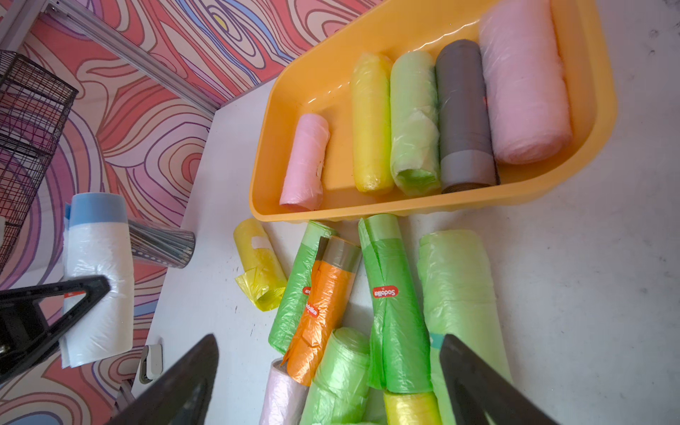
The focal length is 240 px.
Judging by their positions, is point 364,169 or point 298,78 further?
point 298,78

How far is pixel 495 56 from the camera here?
21.6cm

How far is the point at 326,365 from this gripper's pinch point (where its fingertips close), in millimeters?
162

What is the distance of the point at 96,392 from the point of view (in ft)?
1.784

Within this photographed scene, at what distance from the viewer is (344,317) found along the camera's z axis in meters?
0.283

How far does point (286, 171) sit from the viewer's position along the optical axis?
0.394 meters

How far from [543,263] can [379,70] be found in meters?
0.251

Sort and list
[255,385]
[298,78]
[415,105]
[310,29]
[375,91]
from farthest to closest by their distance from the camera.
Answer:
[310,29], [298,78], [255,385], [375,91], [415,105]

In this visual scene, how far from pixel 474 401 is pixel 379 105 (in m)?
0.268

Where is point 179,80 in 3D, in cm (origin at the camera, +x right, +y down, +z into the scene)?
(-42.0, -34.7, 67.3)

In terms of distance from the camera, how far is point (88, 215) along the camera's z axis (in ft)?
0.761

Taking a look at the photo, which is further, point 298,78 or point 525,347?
point 298,78

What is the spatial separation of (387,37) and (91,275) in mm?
418

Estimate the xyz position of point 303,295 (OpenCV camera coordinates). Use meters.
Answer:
(-0.030, 0.093, 0.288)

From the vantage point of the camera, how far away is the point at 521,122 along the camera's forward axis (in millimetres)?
191

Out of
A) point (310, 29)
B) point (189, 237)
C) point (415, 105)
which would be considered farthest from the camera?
point (189, 237)

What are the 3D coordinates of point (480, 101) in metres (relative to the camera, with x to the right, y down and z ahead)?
(0.142, -0.096, 0.222)

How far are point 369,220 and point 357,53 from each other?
9.39 inches

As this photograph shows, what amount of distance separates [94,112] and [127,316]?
554 mm

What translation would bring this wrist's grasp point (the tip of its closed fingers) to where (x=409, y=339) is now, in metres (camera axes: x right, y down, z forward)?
(0.069, 0.050, 0.107)

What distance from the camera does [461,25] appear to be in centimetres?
28.5

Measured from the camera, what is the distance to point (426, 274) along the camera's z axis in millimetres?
202

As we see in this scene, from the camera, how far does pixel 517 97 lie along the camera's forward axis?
19.6 centimetres

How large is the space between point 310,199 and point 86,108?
1.964 feet

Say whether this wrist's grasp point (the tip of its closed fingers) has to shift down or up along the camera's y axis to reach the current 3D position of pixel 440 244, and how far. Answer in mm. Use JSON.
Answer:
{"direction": "up", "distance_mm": 26}

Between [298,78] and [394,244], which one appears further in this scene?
[298,78]

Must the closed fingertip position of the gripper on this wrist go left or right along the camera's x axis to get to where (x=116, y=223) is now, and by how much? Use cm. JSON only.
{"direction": "left", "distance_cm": 21.8}
